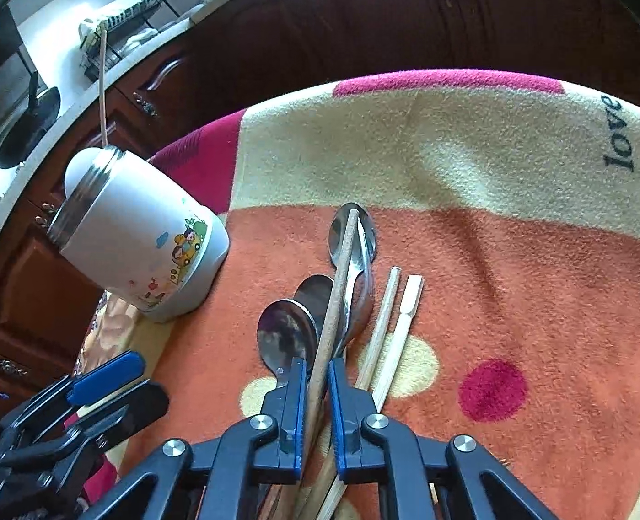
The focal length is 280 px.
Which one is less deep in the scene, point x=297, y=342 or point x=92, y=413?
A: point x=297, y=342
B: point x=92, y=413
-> B
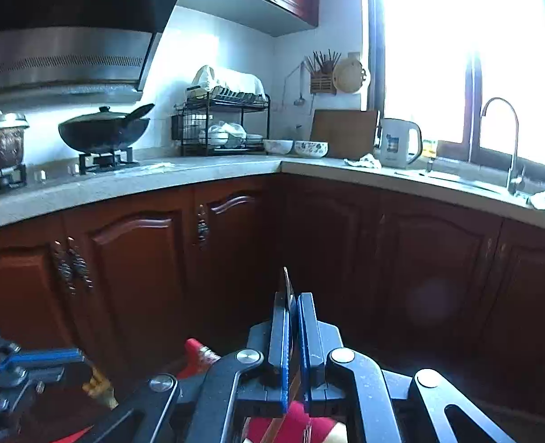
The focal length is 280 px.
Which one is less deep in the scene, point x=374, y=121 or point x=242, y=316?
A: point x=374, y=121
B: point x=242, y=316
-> B
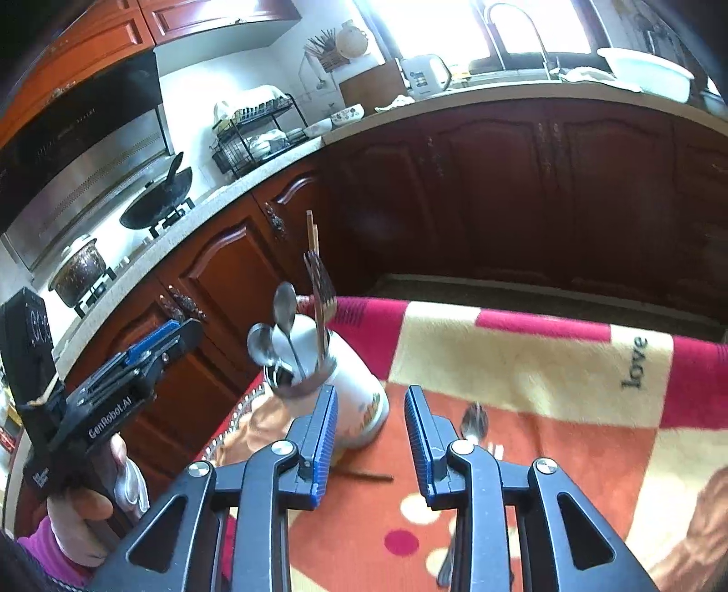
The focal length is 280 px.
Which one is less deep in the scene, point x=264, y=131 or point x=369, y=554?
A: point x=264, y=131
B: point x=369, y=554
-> B
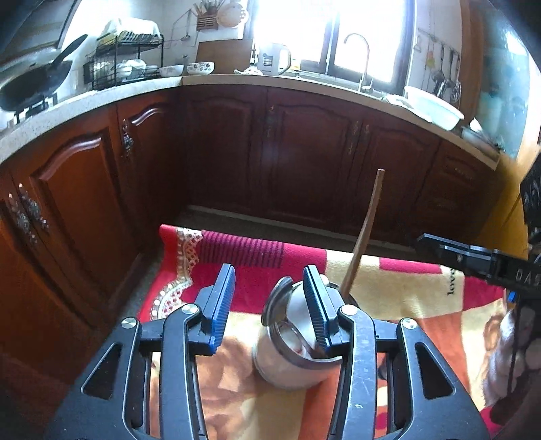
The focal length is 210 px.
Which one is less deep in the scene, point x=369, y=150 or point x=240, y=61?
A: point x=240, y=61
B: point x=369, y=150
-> B
